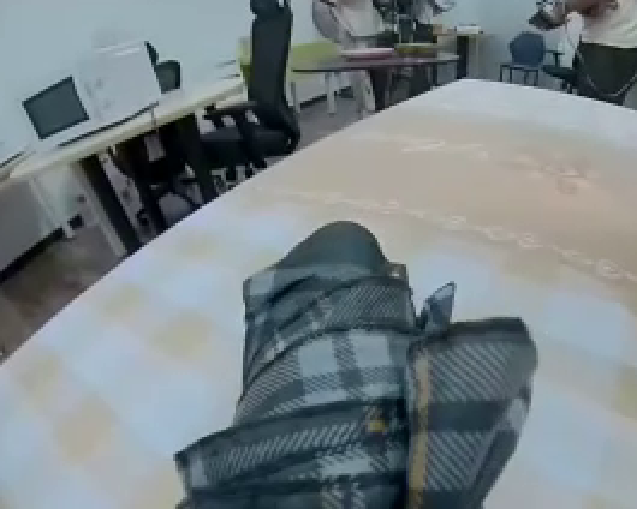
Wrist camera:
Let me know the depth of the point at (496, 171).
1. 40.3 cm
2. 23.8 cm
1
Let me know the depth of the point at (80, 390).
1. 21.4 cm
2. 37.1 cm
1
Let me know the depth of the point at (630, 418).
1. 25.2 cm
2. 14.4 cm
2
